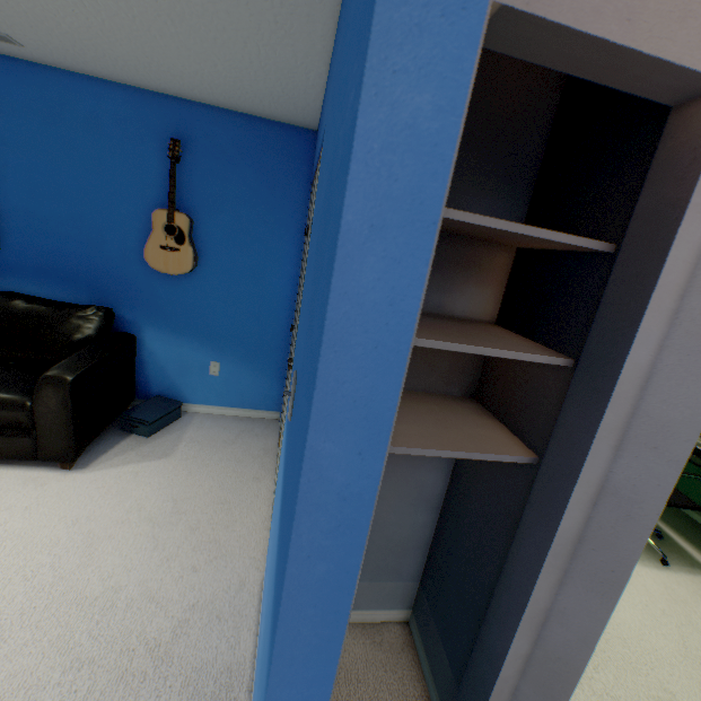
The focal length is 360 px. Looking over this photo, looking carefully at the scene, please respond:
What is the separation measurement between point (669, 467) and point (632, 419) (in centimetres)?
12

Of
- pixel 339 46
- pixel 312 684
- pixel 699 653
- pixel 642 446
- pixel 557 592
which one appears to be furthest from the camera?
pixel 699 653

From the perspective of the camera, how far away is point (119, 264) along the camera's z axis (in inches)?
114

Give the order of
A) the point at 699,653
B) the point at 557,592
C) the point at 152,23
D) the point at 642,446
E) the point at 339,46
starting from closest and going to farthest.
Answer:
the point at 642,446
the point at 557,592
the point at 339,46
the point at 152,23
the point at 699,653

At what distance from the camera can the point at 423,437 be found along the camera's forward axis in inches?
41.5

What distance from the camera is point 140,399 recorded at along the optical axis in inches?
128

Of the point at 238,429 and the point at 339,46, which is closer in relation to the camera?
the point at 339,46

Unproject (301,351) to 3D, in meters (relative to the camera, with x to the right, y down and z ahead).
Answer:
(-0.13, 0.00, 0.95)

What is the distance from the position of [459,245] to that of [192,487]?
224 cm

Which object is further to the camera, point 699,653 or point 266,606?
point 699,653

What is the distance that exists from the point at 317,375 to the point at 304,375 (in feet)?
0.86

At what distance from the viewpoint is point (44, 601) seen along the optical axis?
1.59 metres

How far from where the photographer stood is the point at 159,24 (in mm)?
1647

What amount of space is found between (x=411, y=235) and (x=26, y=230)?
349 centimetres

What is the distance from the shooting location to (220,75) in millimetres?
2083

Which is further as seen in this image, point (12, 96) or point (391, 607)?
point (12, 96)

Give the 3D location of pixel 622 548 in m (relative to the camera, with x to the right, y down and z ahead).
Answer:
(0.66, 0.48, 0.87)

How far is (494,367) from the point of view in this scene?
1.33m

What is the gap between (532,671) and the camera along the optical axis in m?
1.04

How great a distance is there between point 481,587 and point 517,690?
264mm

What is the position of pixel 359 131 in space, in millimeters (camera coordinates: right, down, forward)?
(10, -246, 406)

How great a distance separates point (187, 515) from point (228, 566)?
46 centimetres

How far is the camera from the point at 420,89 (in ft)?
1.32
